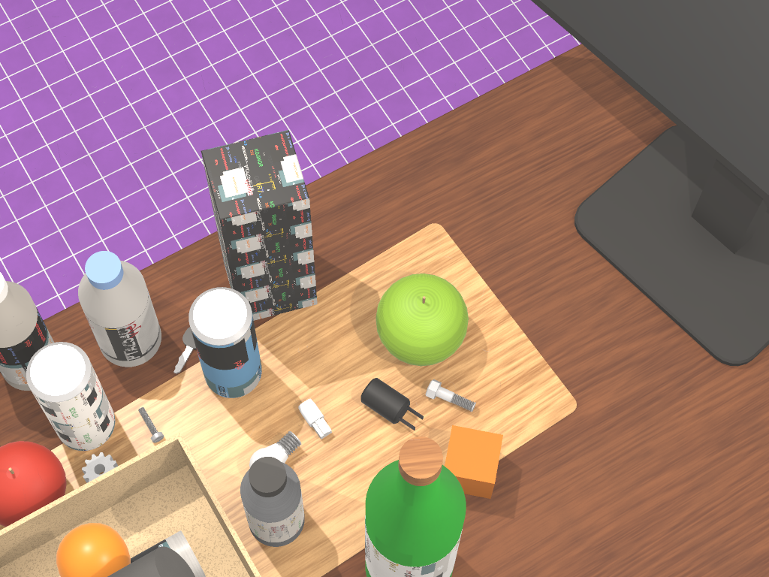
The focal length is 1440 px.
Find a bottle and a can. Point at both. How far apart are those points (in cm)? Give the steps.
Bottle: pixel (272, 502), depth ≈ 116.5 cm
Can: pixel (70, 395), depth ≈ 117.6 cm
Difference in the image plane ≈ 18.6 cm
Depth difference = 117.6 - 116.5 = 1.1 cm
Straight-line distance = sqrt(difference in the image plane^2 + depth difference^2) = sqrt(18.6^2 + 1.1^2) = 18.6 cm
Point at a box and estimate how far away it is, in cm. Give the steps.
Pixel: (263, 222)
Edge pixels: (219, 235), (310, 217)
Span in the image = sqrt((310 - 219)^2 + (235 - 217)^2) = 93 px
Physical span ≈ 7.7 cm
Distance from the camera = focal length * physical span / span in the image = 1440 * 7.7 / 93 = 119.2 cm
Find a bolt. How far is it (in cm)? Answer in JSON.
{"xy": [151, 426], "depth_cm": 129.6}
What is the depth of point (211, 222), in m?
2.412
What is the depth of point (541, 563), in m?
1.257
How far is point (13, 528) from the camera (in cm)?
118.8
